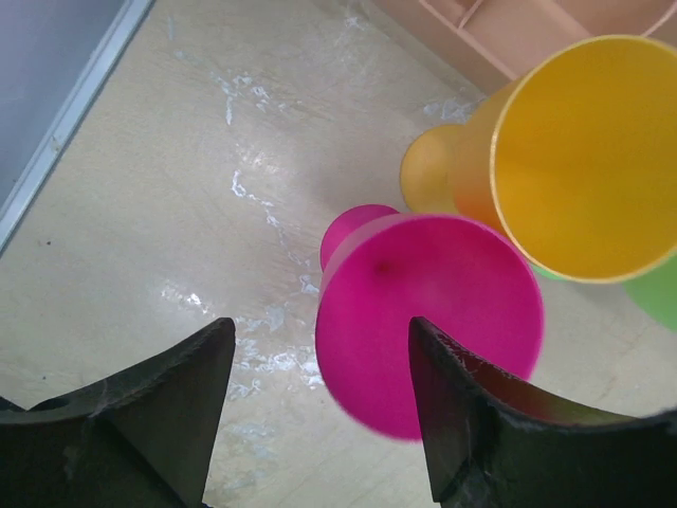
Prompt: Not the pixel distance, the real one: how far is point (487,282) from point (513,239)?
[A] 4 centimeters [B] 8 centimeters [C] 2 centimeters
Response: A

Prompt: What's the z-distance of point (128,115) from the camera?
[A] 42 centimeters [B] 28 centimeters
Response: B

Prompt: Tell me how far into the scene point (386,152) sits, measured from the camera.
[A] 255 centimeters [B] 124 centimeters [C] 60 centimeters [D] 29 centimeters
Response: D

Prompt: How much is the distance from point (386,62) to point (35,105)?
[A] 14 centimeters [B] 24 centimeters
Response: B

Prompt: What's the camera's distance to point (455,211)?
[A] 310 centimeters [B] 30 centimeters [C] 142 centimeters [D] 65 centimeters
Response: B

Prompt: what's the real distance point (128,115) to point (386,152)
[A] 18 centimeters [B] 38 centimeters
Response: A

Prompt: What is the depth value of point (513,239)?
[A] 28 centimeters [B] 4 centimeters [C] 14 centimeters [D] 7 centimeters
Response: C

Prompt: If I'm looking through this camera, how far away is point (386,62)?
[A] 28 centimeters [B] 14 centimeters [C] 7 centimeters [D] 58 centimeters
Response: A

